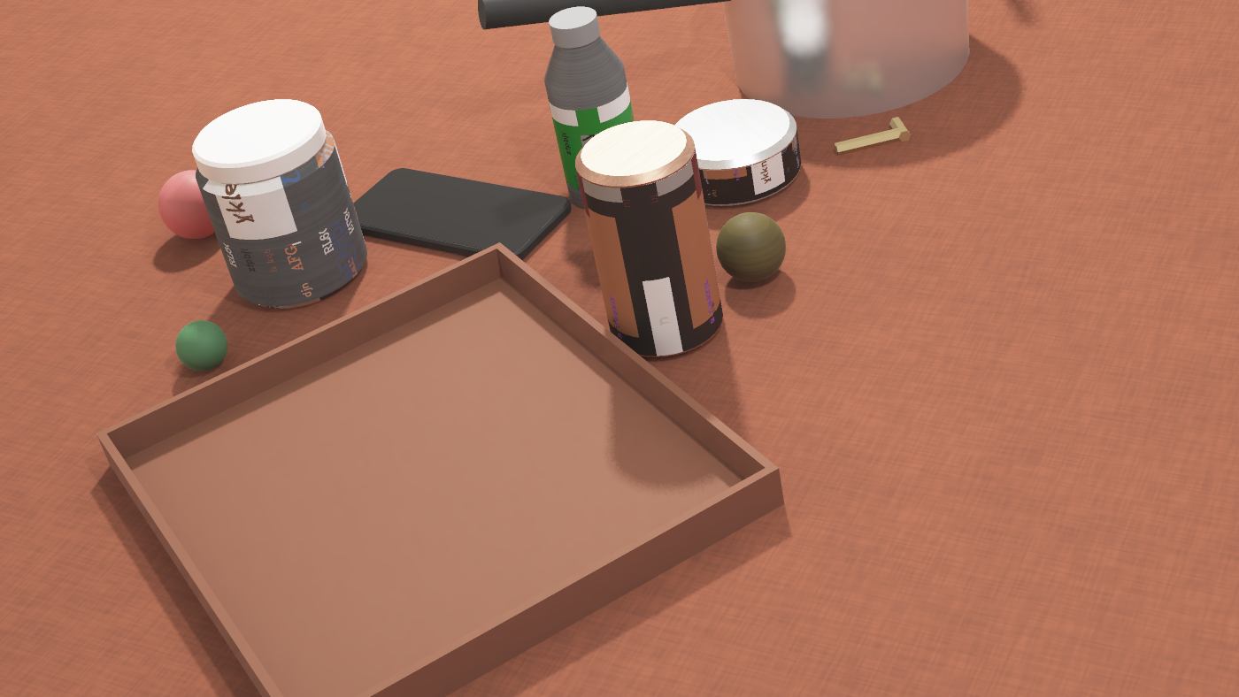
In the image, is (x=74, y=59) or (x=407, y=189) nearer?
(x=407, y=189)

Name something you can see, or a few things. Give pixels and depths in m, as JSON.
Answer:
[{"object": "can", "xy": [650, 237], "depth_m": 0.964}, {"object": "tray", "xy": [431, 485], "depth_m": 0.955}]

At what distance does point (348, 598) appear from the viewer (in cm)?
89.4

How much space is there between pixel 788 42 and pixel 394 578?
1.569 ft

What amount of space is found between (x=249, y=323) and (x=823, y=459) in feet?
1.31

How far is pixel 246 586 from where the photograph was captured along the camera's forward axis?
914 mm

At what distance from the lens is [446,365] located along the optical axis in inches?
41.02

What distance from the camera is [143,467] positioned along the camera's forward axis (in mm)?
1012

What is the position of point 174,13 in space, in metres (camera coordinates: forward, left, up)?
(1.539, 0.383, 0.289)

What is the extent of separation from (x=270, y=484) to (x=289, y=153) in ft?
0.69

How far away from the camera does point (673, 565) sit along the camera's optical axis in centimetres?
87.6

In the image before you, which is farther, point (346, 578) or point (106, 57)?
point (106, 57)

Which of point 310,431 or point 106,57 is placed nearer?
point 310,431

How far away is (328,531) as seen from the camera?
93.9cm

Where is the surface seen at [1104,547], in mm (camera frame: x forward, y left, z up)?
(838, -228, -93)

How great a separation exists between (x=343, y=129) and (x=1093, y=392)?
61.7 cm

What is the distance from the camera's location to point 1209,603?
0.80m

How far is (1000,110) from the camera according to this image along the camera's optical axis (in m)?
1.17
